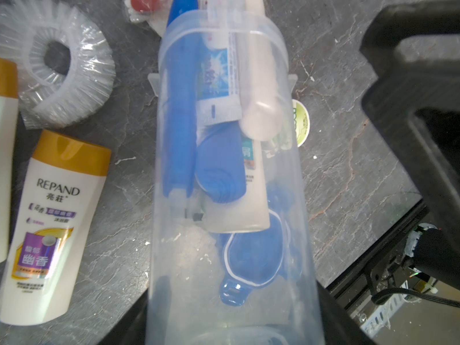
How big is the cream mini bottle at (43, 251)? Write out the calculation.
Real span ≈ 11.8 cm
Edges: (22, 325), (76, 139)
Apparent span = √((76 − 22)² + (325 − 139)²) = 194 px
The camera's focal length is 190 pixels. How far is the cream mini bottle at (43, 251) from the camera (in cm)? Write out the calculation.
Distance = focal length × real span / apparent span = 190 × 11.8 / 194 = 11.6 cm
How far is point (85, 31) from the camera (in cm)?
12.5
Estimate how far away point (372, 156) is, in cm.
25.0
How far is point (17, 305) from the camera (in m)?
0.122
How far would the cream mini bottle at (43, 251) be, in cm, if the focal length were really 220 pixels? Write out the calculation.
Distance = focal length × real span / apparent span = 220 × 11.8 / 194 = 13.4 cm
